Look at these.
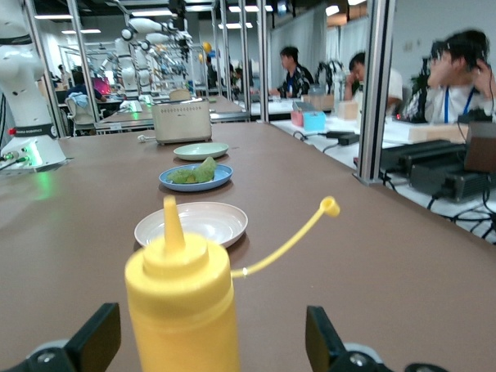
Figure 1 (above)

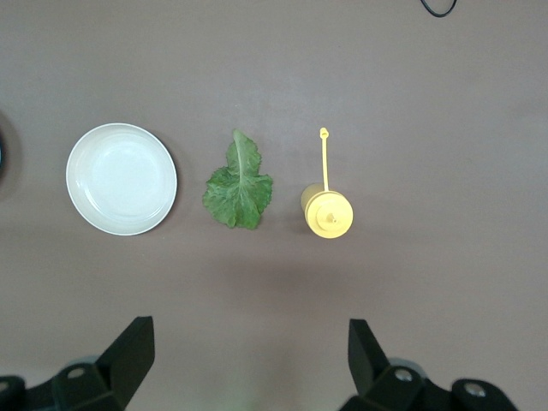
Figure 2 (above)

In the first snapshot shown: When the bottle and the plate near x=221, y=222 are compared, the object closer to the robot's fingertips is the bottle.
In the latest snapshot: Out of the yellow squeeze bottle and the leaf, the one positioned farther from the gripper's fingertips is the leaf.
